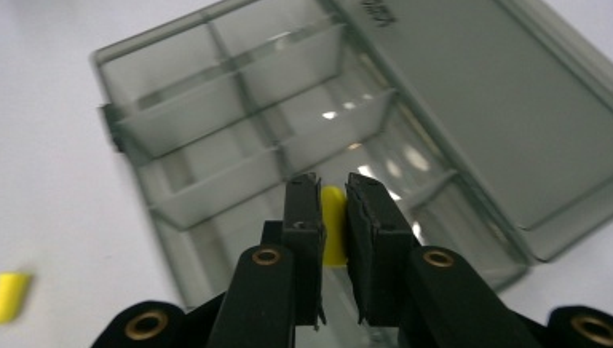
depth from camera for the spot at (x=265, y=26)
Measure in inches. about 8.6 in
Could you figure out which of the spot at (x=185, y=155) and the spot at (x=130, y=131) is farther away? the spot at (x=185, y=155)
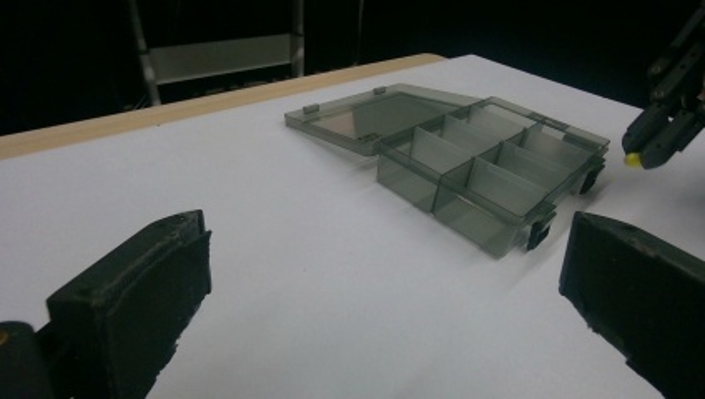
depth from camera for the spot at (x=517, y=97)
Measure in inches. about 20.9 in
Could you figure out which of the spot at (x=489, y=195) and the spot at (x=443, y=122) is farther away? the spot at (x=443, y=122)
